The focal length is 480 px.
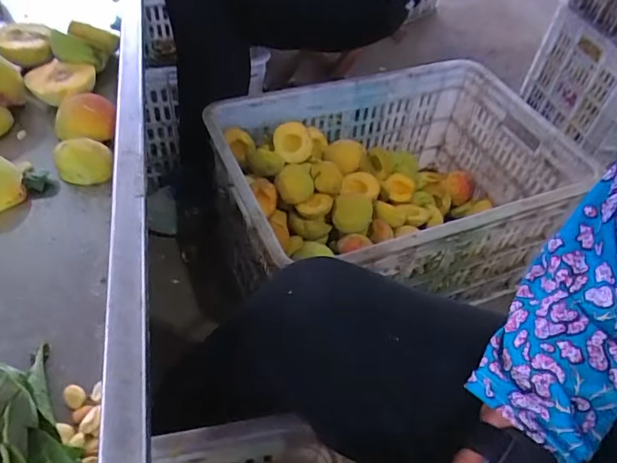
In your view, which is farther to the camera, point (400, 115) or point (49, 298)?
point (400, 115)

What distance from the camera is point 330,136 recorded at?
0.939m

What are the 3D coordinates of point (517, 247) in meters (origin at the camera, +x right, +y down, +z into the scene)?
(0.340, 0.026, 0.777)

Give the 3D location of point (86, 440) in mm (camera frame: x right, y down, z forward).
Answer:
(-129, 121, 276)

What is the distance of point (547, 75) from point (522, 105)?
0.608 m

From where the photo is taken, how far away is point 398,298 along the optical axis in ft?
1.224

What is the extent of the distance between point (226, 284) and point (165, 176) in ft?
0.937

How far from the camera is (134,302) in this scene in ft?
0.972

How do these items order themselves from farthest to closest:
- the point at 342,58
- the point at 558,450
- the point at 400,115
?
the point at 342,58 > the point at 400,115 > the point at 558,450

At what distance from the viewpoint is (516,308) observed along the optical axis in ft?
1.197

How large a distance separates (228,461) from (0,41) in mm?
487

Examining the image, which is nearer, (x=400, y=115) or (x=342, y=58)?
(x=400, y=115)

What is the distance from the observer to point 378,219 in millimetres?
793

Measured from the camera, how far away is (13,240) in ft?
1.242

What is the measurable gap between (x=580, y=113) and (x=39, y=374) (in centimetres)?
131.6

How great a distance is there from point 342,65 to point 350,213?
0.580 m

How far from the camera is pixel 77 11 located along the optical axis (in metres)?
0.675

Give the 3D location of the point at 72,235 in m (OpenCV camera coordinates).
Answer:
(-0.195, 0.003, 0.394)

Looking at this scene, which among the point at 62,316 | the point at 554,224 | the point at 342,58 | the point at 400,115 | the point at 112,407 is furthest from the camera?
the point at 342,58

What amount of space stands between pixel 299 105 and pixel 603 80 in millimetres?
790

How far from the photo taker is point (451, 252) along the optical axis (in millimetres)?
692

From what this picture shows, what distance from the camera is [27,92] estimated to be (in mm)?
474

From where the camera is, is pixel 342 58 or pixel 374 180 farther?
pixel 342 58
